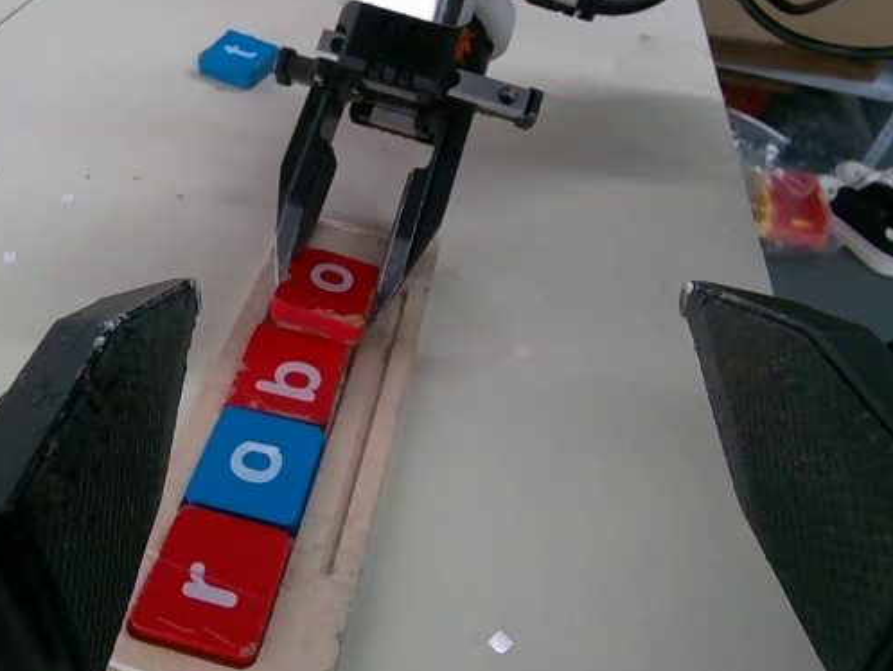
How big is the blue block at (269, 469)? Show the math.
Real size ~ 3.0 cm
Edge pixels: (206, 451), (313, 482)
Size in the image = sqrt((313 - 206)**2 + (482 - 451)**2) = 111 px
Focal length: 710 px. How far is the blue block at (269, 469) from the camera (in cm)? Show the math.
Depth = focal length * real size / size in the image = 710 * 3.0 / 111 = 19.2 cm
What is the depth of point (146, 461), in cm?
8.1
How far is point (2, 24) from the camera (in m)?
0.354
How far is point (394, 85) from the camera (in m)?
0.224
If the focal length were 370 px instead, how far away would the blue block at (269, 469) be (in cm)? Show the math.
Depth = focal length * real size / size in the image = 370 * 3.0 / 111 = 10.0 cm
